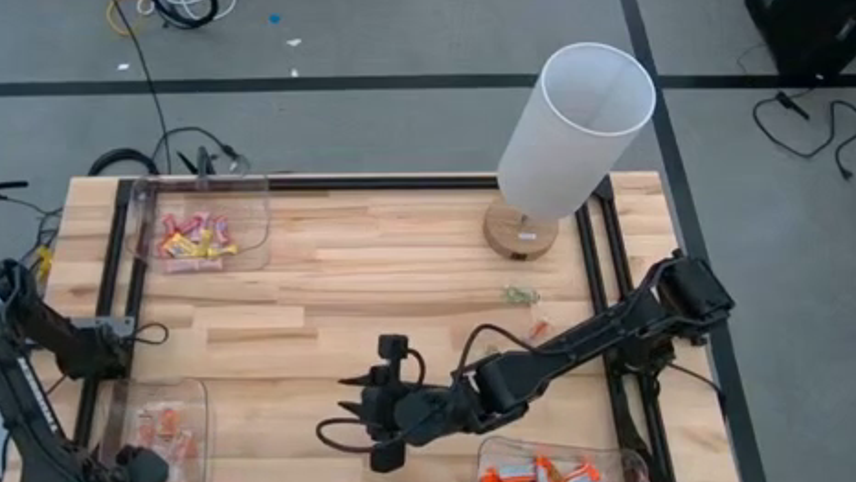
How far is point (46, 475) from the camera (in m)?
0.613
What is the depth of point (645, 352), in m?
0.888
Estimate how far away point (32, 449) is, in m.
0.617
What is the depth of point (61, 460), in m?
0.618
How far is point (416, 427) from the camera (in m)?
0.674
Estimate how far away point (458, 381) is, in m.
0.714
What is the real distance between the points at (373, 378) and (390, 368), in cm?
2.6
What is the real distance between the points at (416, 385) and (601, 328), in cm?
24.6
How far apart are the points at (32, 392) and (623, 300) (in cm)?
65.6
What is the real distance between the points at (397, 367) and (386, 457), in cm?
12.0
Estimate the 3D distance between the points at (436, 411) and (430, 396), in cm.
1.8
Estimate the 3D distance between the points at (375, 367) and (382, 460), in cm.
12.4
